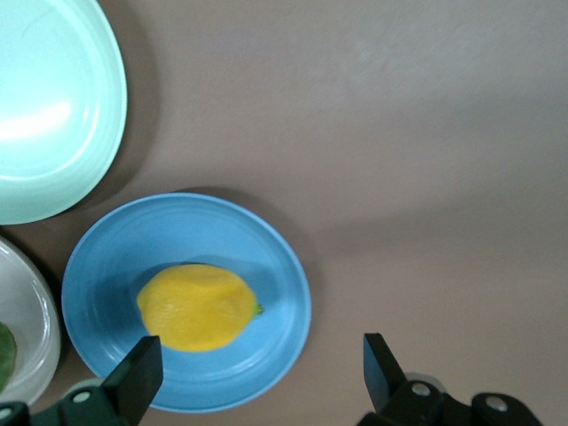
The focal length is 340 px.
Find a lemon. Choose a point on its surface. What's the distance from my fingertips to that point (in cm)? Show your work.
Where the fingertips would meet: at (263, 339), depth ≈ 16.4 cm
Lemon: at (198, 306), depth ≈ 23.7 cm
Ahead = object depth - fingertip depth = 23.7 - 16.4 = 7.3 cm
Right of the fingertips ≈ -5.0 cm
Down from the fingertips ≈ 0.4 cm
Total distance = √(ahead² + right² + down²) = √(7.3² + (-5.0)² + 0.4²) = 8.9 cm
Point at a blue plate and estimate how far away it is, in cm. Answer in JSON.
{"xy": [156, 232], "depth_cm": 27.6}
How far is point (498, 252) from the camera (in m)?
0.295
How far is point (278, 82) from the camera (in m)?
0.256
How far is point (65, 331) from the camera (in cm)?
30.1
